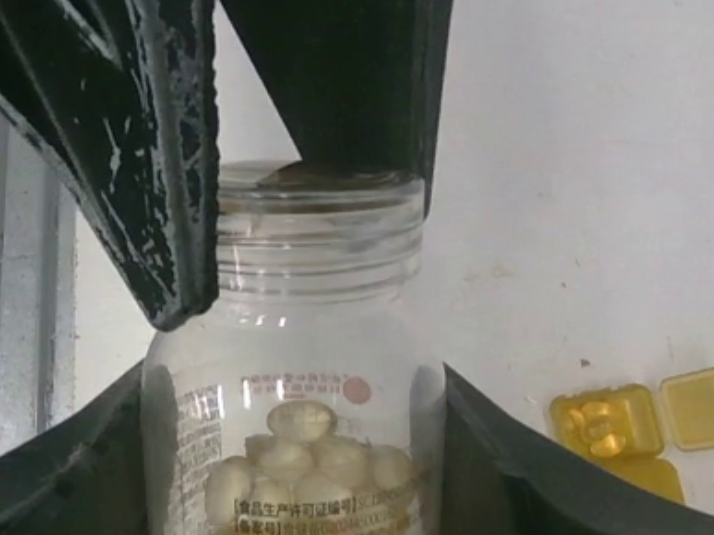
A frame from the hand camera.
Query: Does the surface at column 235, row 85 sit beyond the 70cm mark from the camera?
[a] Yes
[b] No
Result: b
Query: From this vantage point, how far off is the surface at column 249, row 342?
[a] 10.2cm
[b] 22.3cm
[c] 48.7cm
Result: a
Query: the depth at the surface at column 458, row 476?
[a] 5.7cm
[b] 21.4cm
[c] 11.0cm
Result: c
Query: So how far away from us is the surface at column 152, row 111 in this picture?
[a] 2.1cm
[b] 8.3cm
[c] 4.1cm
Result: b
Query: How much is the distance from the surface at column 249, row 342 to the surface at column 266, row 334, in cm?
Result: 0.3cm
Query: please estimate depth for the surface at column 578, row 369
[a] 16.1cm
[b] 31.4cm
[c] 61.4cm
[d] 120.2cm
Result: b
